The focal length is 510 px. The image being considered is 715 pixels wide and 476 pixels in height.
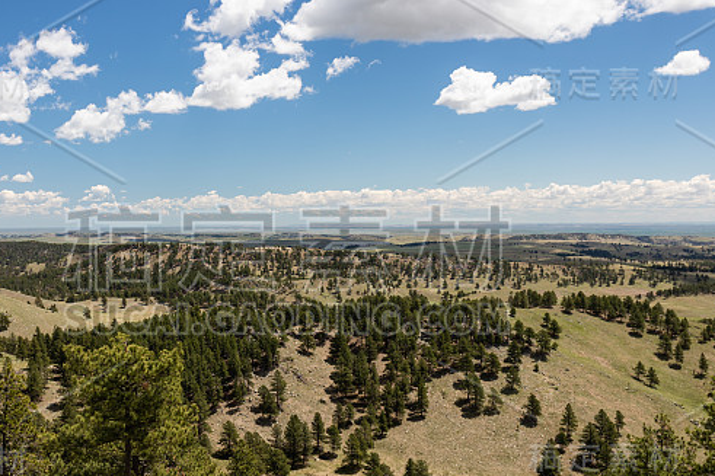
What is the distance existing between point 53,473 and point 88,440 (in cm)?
326

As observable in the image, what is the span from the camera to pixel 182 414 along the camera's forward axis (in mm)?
21278

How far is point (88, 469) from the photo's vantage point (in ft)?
65.6

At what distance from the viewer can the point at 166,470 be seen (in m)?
20.8

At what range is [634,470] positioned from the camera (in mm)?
32871

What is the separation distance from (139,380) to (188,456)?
186 inches

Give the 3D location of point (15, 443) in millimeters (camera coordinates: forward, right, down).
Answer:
(21579, -16594, 10033)

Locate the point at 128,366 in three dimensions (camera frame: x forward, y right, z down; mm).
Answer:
(19745, -9713, 5501)

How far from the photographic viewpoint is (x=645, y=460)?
32843 mm

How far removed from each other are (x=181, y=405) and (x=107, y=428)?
132 inches

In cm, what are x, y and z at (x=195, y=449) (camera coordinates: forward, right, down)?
(2252, -779, 1017)

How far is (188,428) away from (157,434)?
1.93 m

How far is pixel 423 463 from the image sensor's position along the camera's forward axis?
258 feet

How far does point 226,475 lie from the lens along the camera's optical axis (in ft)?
89.5

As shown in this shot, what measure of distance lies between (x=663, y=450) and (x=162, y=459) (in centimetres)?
2976

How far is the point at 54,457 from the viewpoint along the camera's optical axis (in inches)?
872

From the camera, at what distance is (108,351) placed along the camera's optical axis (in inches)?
783
